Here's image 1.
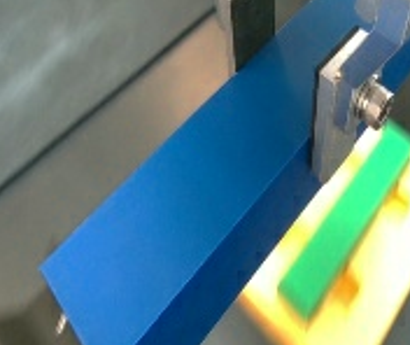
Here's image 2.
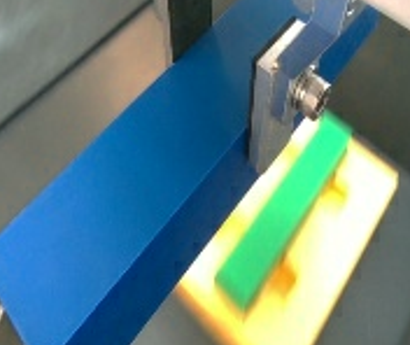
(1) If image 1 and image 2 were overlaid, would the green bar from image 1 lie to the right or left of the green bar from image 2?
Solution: right
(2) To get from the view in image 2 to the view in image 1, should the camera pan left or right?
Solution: left
